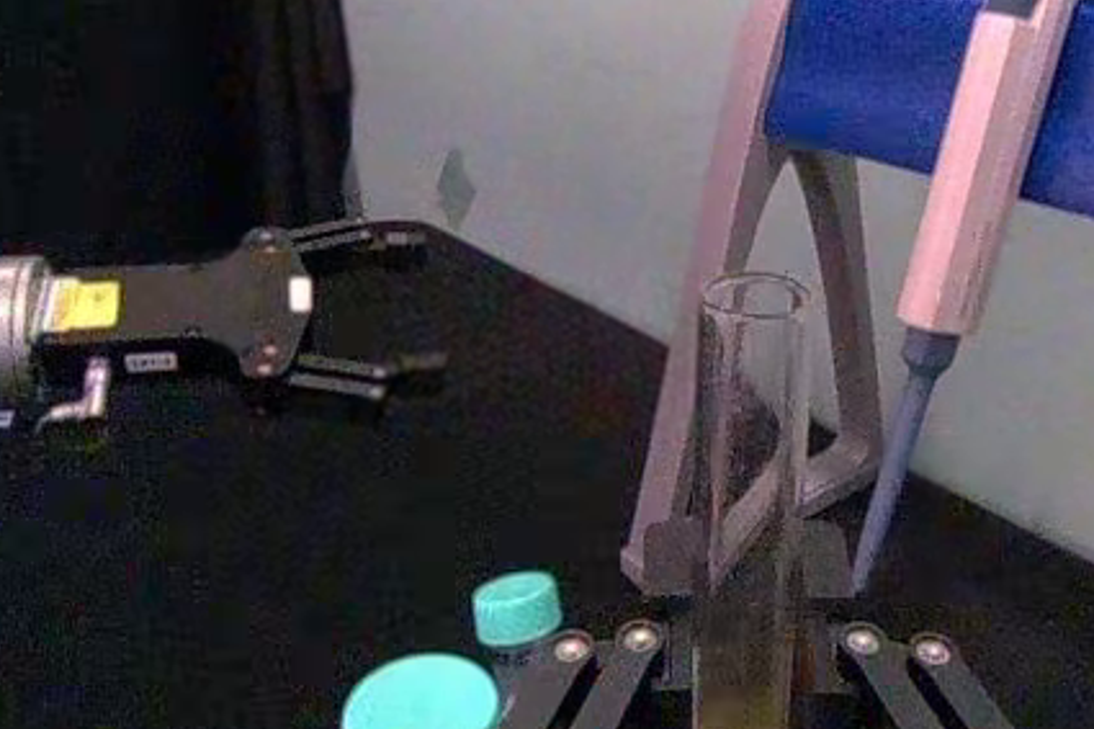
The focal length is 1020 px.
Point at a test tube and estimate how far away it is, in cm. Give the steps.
Location: (745, 367)
Edge pixels: (696, 515), (796, 515)
Apparent span = 796 - 696 = 100 px
Physical span ≈ 1.4 cm
Depth = focal length * physical span / apparent span = 1020 * 1.4 / 100 = 14.3 cm
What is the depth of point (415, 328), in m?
0.72
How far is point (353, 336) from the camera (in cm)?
71.0
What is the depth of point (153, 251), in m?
1.00
